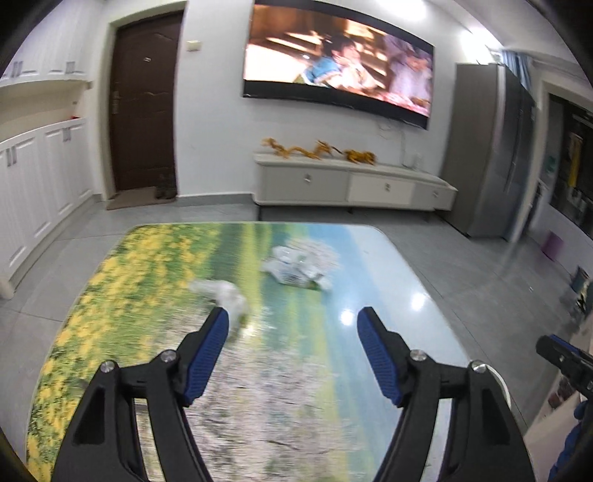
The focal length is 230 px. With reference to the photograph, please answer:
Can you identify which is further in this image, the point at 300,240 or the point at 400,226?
the point at 400,226

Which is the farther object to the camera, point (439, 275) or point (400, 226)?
point (400, 226)

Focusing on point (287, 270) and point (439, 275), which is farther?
point (439, 275)

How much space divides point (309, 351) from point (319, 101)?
1.595 metres

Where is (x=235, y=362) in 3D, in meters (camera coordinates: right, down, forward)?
(-0.062, 0.121, 0.219)

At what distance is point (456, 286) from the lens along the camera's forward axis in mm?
1076

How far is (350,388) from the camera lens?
0.659 ft

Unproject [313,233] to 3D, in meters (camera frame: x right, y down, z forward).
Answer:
(0.042, -0.034, 0.465)

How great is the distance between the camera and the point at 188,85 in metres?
1.139

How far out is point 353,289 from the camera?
0.332m

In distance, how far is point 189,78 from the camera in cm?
111.5

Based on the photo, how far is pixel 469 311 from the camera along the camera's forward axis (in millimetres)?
904

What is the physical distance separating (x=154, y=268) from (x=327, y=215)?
4.856 ft

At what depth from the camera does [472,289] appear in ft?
3.483

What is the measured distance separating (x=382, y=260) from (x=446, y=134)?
2.196 metres

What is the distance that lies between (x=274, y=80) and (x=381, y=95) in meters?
0.819

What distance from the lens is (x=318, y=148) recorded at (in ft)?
4.902
